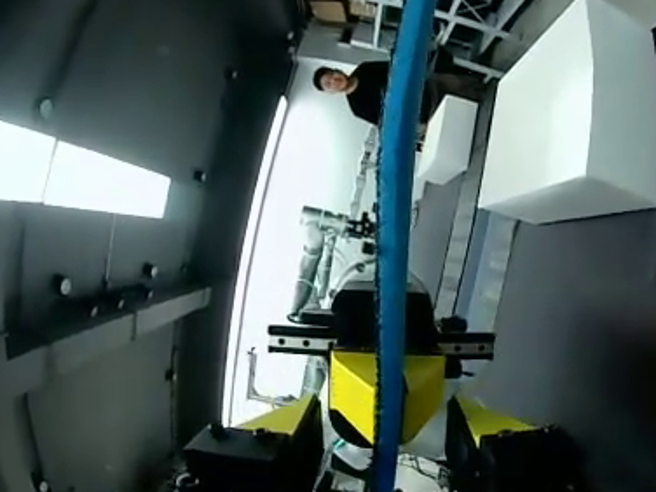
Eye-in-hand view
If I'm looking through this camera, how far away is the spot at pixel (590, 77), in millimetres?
About 329 mm
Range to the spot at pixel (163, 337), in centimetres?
About 454 cm
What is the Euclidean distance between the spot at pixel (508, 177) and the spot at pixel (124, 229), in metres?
About 3.60 m
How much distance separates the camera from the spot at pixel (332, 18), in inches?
About 169 in
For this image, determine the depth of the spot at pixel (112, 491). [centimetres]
About 306 cm
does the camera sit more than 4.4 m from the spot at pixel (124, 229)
No
